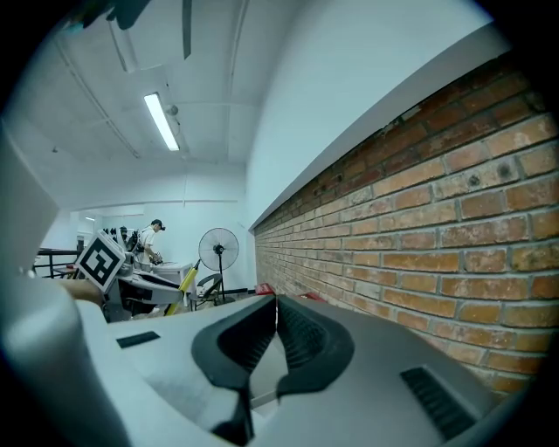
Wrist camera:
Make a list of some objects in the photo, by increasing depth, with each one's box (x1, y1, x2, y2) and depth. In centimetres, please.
red object: [255, 283, 275, 296]; 151.0 cm
black pedestal fan: [199, 228, 238, 303]; 217.6 cm

